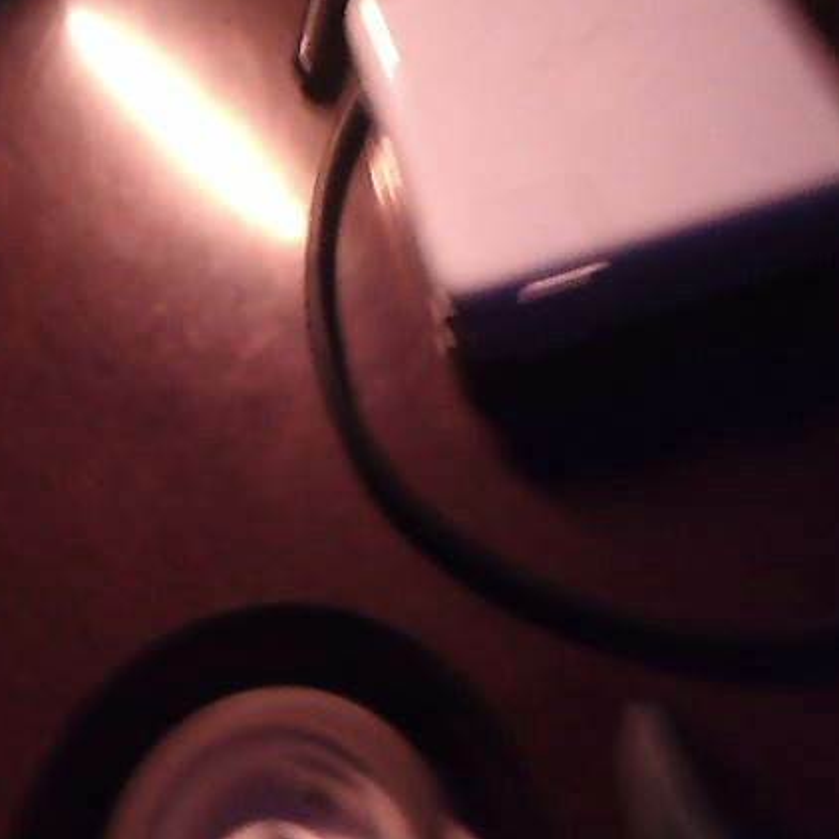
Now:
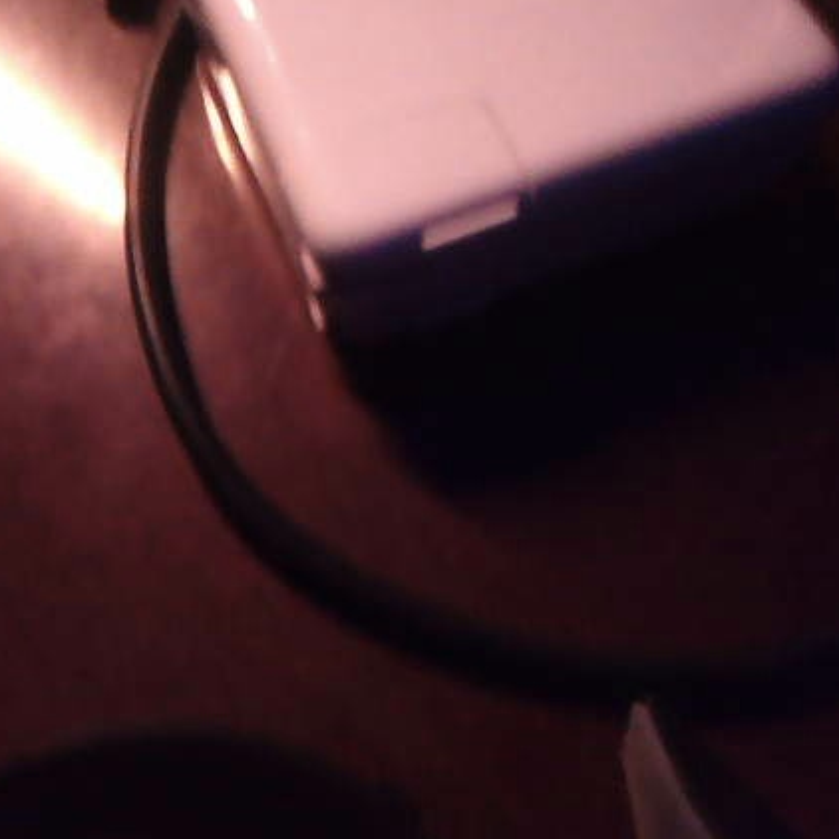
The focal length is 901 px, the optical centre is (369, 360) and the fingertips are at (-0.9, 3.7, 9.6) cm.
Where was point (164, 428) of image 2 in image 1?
[326, 420]
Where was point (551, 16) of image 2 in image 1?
[643, 115]
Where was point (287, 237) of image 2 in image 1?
[426, 277]
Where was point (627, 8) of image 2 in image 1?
[706, 110]
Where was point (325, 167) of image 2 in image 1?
[454, 229]
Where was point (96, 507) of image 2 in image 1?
[276, 475]
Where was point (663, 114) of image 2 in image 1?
[727, 197]
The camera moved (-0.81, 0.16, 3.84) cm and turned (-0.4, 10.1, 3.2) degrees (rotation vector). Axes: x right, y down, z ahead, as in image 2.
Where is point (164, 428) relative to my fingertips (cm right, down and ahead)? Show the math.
Match in image 1: (326, 420)
Lens distortion: small
Corrected for the turn = (326, 420) rotated by (0.4, -10.1, -3.2) degrees = (167, 422)
Disparity in y = 422 - 428 = -6 px, too small to triangulate
Depth ~ 13.0 cm
Right of the camera = (x - centre x) * depth / focal length = (164 - 369) * 13.0 / 901 = -3.0 cm
Down from the camera = (y - centre y) * depth / focal length = (428 - 360) * 13.0 / 901 = 1.0 cm
From the fingertips = (right, down, depth) - fingertips = (-3.0, 1.0, 13.0) - (-0.9, 3.7, 9.6) = (-2.1, -2.7, 3.4) cm
Between the fingers? no
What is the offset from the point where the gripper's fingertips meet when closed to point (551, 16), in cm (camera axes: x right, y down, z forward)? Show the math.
Match in image 1: (643, 115)
Lens distortion: small
Corrected for the turn = (643, 115) rotated by (0.4, -10.1, -3.2) degrees = (464, 107)
Disparity in y = 107 - 16 = 91 px
Pixels from centre = 107 - 360 = -253 px
Depth = (focal length * move down - pixels from centre * move ahead) / disparity = (901 * 0.16 - (-253) * 3.84) / 91 = (144.16 - (-971.52)) / 91 = 1115.68 / 91 = 12.3 cm
Right of the camera = (x - centre x) * depth / focal length = (551 - 369) * 12.3 / 901 = 2.5 cm
Down from the camera = (y - centre y) * depth / focal length = (16 - 360) * 12.3 / 901 = -4.7 cm
From the fingertips = (right, down, depth) - fingertips = (2.5, -4.7, 12.3) - (-0.9, 3.7, 9.6) = (3.4, -8.4, 2.7) cm
Between the fingers? no
